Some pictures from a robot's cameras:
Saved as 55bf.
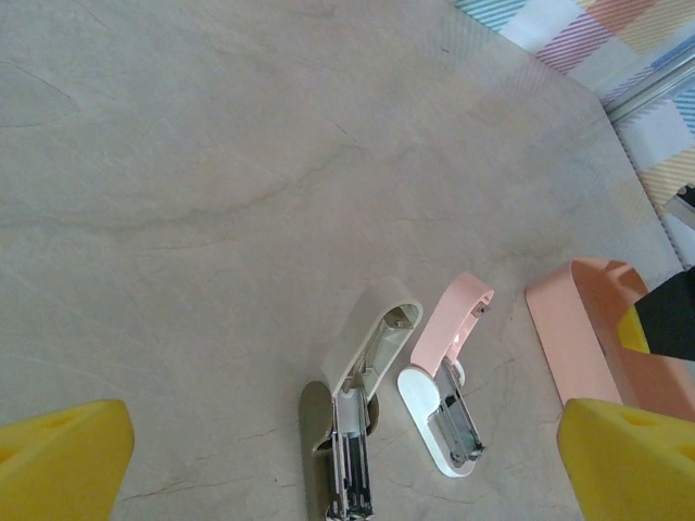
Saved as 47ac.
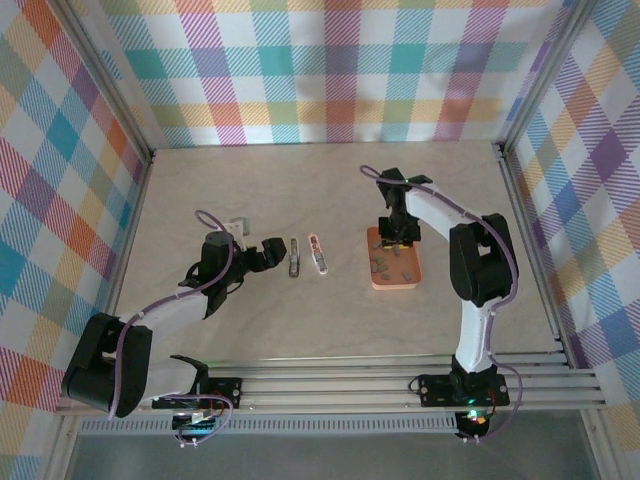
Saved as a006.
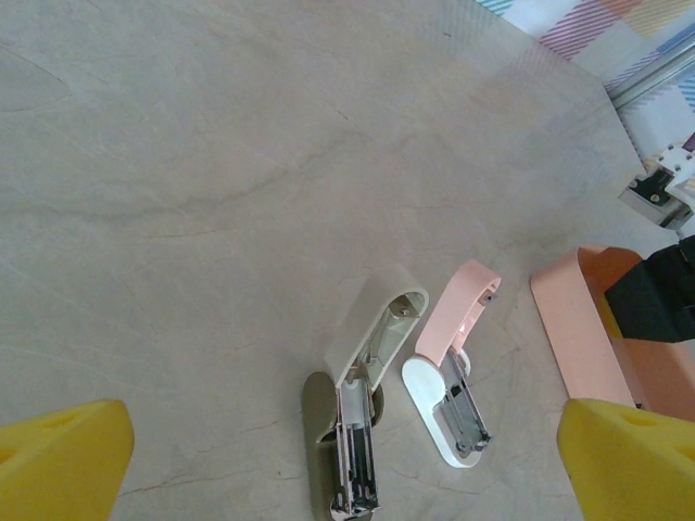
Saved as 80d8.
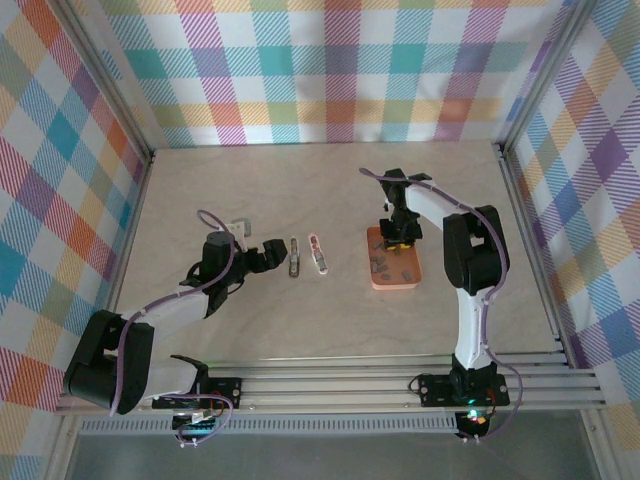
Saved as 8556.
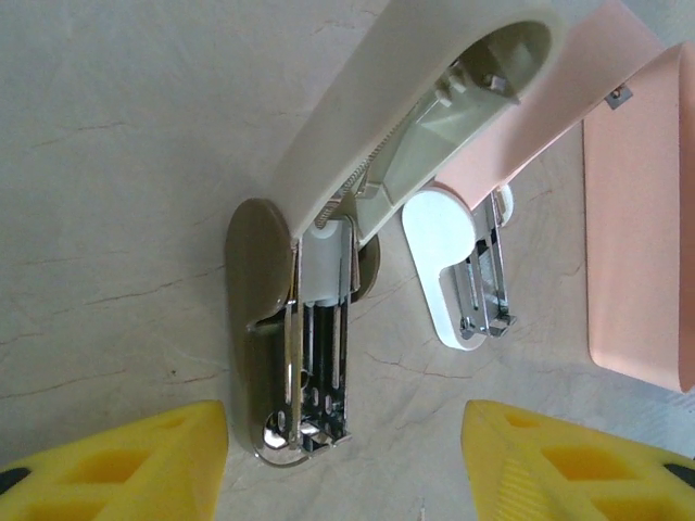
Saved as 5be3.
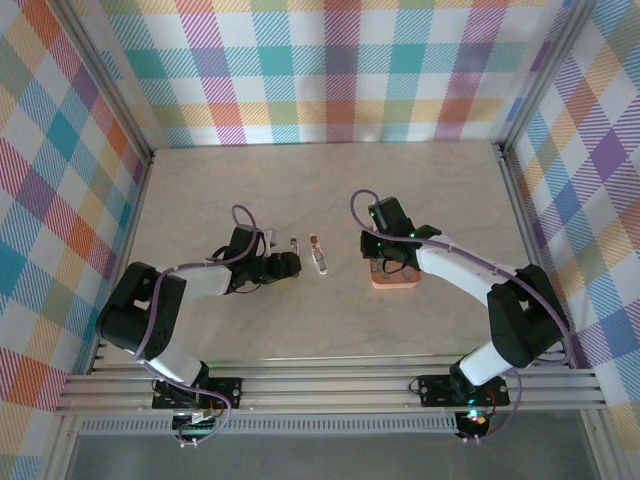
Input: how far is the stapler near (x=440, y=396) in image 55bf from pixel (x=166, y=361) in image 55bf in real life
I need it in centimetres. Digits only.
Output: 13.1
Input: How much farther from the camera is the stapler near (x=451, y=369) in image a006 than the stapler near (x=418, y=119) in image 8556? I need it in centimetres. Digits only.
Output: 15.0
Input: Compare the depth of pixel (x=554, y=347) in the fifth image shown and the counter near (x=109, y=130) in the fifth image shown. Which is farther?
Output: pixel (x=554, y=347) in the fifth image shown
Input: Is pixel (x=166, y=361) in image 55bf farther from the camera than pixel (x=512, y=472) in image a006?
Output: nope
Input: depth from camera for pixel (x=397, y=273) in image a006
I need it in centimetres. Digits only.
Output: 16.4
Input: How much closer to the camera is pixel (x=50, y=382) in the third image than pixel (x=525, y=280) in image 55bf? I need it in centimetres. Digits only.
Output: 20.9
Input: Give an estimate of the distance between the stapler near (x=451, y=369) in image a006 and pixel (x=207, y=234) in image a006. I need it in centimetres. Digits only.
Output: 14.2
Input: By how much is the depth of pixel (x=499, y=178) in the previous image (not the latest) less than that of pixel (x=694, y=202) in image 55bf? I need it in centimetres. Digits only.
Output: 18.1
